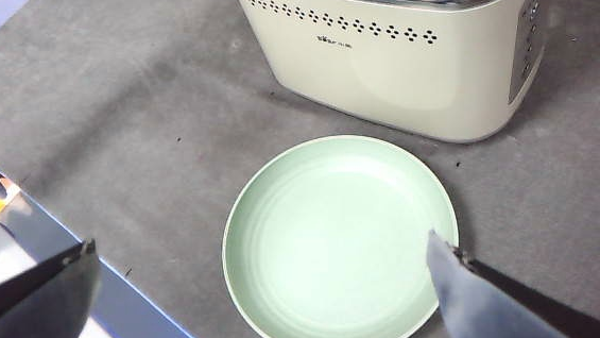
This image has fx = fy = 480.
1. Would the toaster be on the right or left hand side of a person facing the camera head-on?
left
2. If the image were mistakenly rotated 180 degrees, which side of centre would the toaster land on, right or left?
left
